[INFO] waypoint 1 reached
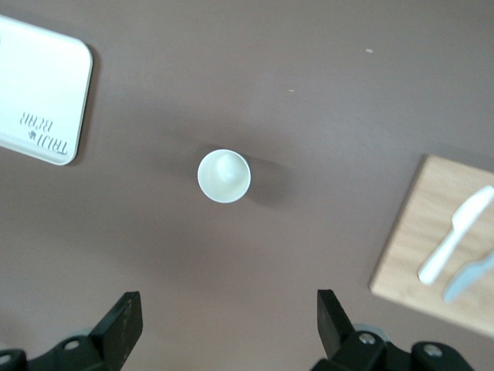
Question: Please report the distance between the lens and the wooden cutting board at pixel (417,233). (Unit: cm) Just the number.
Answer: 46.3

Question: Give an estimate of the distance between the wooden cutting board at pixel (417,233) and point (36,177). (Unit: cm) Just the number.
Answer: 68.1

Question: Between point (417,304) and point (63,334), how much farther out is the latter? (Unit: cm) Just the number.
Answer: 13.2

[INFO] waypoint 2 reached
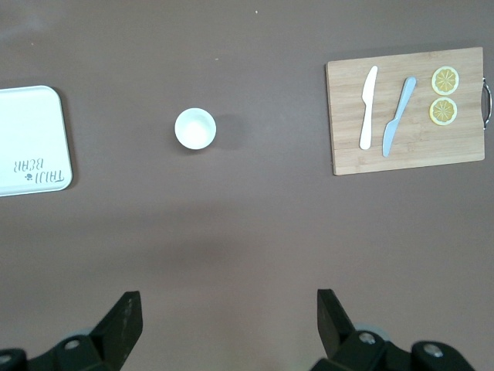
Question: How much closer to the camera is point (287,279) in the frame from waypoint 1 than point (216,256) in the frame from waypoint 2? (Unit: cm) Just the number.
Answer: 14.6

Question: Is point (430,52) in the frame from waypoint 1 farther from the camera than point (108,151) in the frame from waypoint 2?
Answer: no

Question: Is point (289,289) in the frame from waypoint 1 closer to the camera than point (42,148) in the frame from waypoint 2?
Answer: yes

